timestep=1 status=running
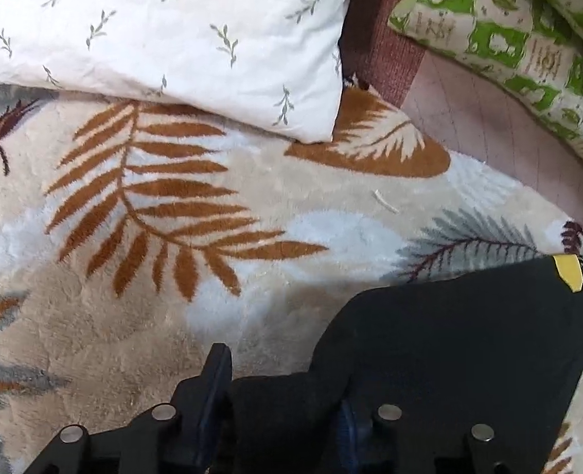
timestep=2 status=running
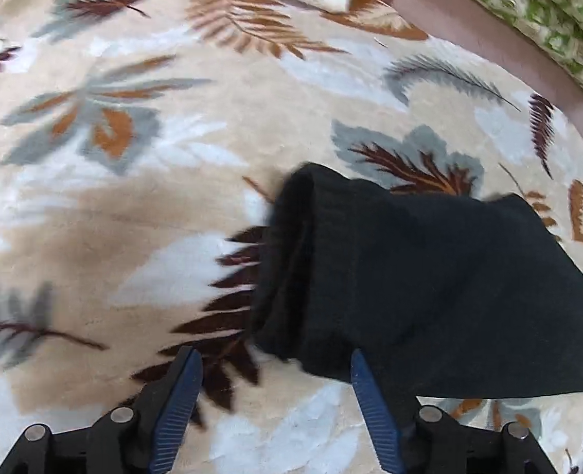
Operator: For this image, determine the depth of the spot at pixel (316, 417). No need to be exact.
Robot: 149 millimeters
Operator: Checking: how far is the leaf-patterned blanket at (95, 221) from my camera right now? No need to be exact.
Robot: 157 millimeters
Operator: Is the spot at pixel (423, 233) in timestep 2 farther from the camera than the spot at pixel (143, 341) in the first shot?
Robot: yep
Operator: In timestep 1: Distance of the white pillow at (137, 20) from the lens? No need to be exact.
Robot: 135 millimeters
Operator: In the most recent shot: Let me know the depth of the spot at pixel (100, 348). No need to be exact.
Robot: 133 millimeters
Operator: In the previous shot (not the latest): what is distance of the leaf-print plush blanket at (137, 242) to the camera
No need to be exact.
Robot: 147 millimeters
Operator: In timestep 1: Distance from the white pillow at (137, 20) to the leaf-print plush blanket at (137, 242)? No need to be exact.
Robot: 130 millimeters
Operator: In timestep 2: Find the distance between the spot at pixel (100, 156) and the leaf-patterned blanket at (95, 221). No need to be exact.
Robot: 48 millimeters
